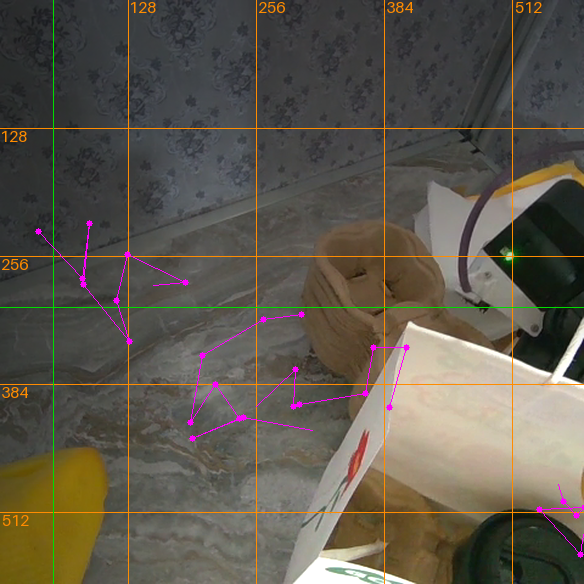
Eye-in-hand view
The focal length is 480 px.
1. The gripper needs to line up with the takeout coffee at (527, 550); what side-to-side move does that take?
It comes to 11.7 cm right.
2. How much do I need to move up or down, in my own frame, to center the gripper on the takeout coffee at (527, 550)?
A correction of 20.0 cm down.
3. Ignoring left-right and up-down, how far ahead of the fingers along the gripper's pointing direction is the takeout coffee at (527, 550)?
Roughly 12.9 cm.
